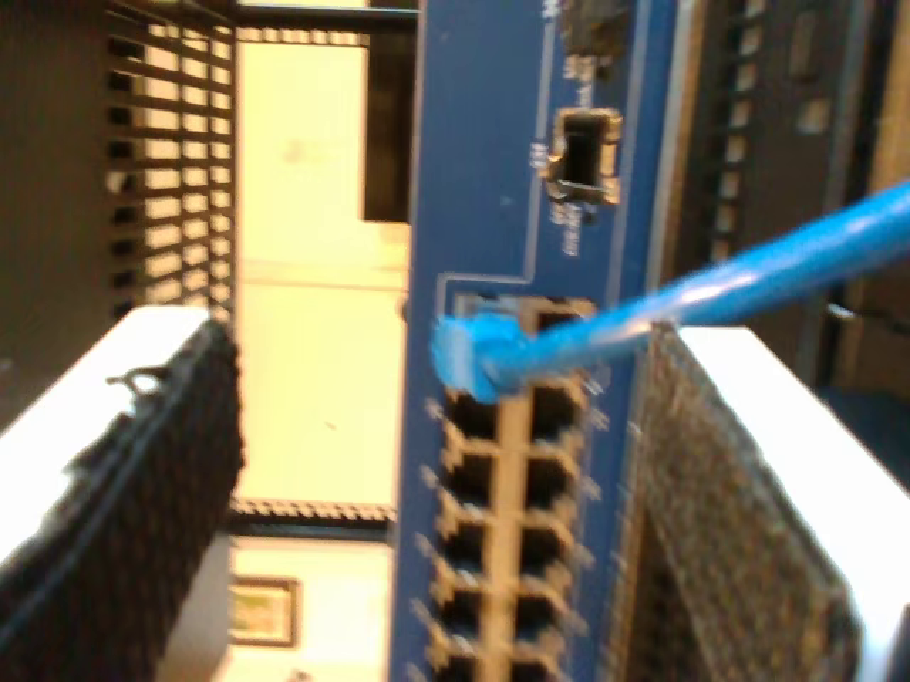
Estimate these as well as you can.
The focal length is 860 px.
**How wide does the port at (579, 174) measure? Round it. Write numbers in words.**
one centimetre

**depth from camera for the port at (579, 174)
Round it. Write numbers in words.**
fifteen centimetres

